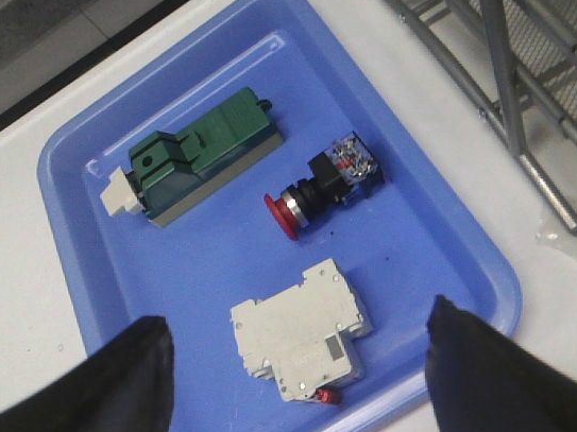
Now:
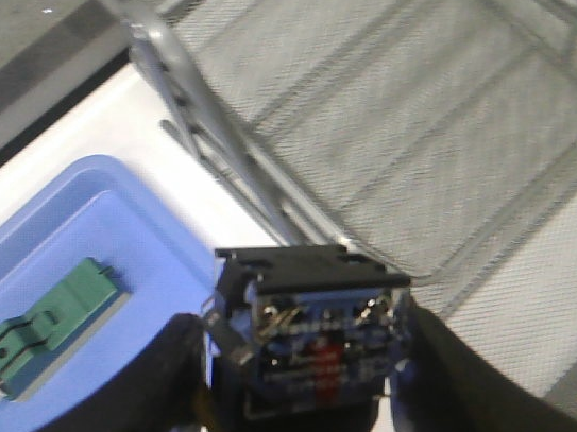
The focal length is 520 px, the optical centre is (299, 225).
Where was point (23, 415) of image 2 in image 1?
[157, 241]
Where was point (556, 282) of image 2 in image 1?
out of view
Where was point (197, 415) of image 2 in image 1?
on the gripper
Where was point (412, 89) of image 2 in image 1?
out of view
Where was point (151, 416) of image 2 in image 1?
on the gripper
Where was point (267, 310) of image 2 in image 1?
moved
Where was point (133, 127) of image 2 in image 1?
out of view
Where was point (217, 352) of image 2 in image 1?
on the gripper
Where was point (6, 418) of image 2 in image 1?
[142, 241]
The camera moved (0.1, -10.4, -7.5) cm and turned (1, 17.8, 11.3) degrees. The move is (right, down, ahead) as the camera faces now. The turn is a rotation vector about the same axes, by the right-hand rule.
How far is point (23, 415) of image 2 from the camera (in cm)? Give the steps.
Match in image 1: (157, 241)
Lens distortion: small
Corrected for the turn = (157, 241) rotated by (-1, -17.8, -11.3) degrees = (-31, 302)
Shift in y = 302 - 415 = -113 px
Pixels from centre = 302 - 225 = 77 px
Depth = (focal length * move down - pixels from centre * move ahead) / shift = (520 * (-10.4) - 77 * (-7.5)) / (-113) = (-5408 - (-577.5)) / (-113) = -4830.5 / (-113) = 42.7 cm
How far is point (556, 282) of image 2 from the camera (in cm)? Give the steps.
Match in image 1: out of view, so can't triangulate
Estimated depth ≈ 40.2 cm
